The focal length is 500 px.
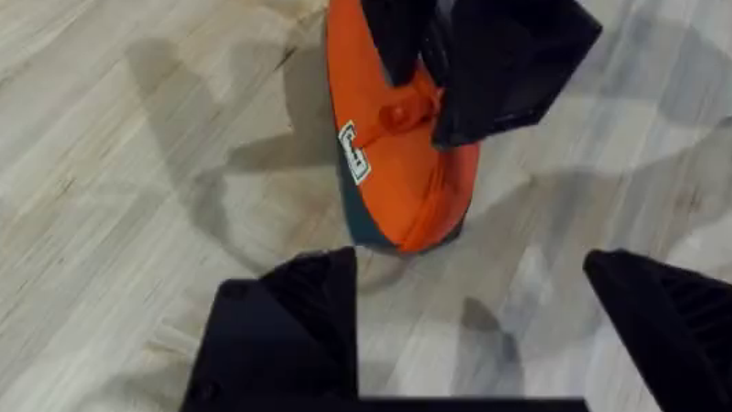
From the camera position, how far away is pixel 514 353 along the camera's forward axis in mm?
332

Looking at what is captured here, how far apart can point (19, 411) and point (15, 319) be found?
0.05m

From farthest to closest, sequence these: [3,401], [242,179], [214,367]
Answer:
[242,179]
[3,401]
[214,367]

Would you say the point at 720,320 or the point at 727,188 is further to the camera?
the point at 727,188

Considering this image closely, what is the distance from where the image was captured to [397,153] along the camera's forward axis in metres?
0.29

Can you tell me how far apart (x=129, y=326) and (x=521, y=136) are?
12.24 inches

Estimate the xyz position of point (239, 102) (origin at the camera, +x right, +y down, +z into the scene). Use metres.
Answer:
(-0.091, -0.075, 0.363)

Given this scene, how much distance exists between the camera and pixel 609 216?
388 mm

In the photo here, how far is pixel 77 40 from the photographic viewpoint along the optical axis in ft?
1.17

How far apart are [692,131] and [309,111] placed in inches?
13.01

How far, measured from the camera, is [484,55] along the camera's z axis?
19.3 cm

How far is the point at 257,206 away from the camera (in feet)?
1.10

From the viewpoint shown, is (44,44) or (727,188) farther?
(727,188)

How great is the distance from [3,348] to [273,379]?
25.3 centimetres

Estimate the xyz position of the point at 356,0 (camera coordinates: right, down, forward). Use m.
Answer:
(-0.006, -0.120, 0.298)

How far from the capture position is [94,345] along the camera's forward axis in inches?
11.21

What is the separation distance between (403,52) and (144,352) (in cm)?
22.3

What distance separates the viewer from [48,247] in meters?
0.30

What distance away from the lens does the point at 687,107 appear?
447 millimetres

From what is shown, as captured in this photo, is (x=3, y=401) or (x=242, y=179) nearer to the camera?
(x=3, y=401)

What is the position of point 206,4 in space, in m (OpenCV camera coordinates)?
(-0.123, -0.155, 0.390)

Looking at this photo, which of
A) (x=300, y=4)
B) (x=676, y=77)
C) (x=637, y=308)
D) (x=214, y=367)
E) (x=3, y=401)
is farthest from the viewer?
(x=676, y=77)

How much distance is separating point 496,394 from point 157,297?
222 mm
